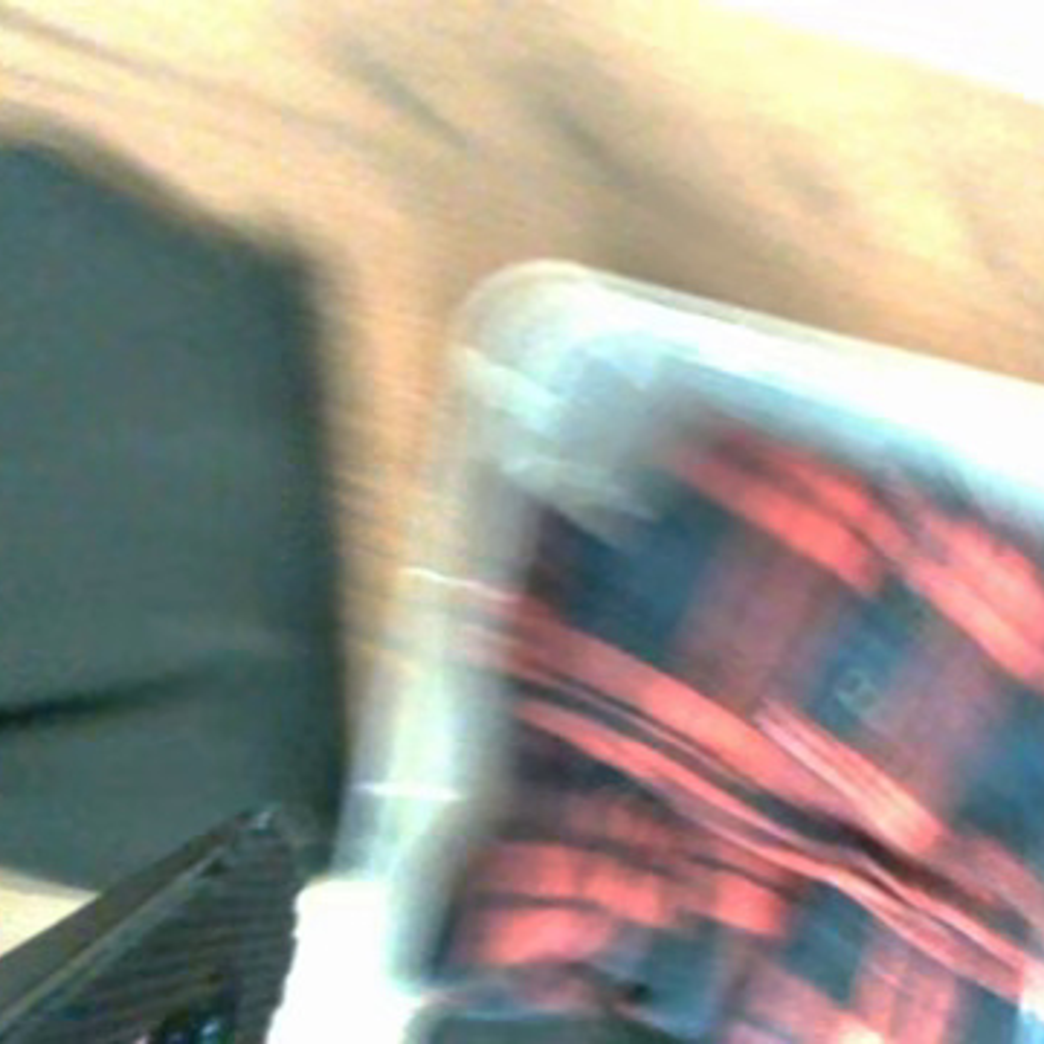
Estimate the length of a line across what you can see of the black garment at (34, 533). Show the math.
True span: about 26.1 cm
Endpoints: (34, 152), (34, 871)
Span in pixels = 871 - 152 = 719 px
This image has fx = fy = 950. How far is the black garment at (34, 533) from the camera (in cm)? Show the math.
Depth = focal length * true span / span in pixels = 950 * 26.1 / 719 = 34.5 cm
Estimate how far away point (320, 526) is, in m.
0.350
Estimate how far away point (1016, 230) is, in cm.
44.7
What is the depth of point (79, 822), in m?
0.314
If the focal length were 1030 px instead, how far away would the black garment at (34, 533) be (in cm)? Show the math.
Depth = focal length * true span / span in pixels = 1030 * 26.1 / 719 = 37.4 cm
